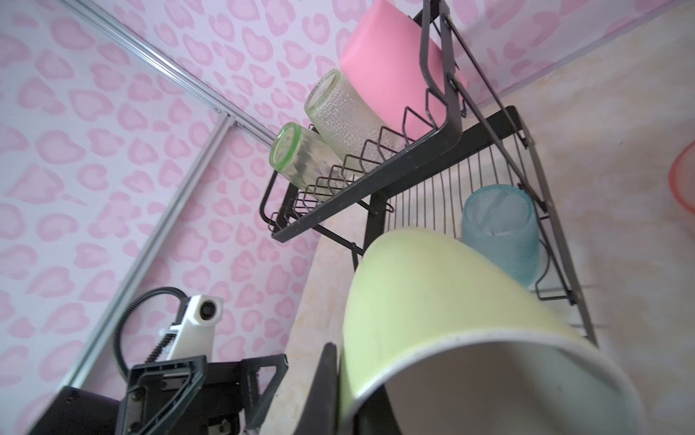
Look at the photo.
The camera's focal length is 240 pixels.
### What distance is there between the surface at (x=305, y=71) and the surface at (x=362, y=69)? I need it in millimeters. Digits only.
434

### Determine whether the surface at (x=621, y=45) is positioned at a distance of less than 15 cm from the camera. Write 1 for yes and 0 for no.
0

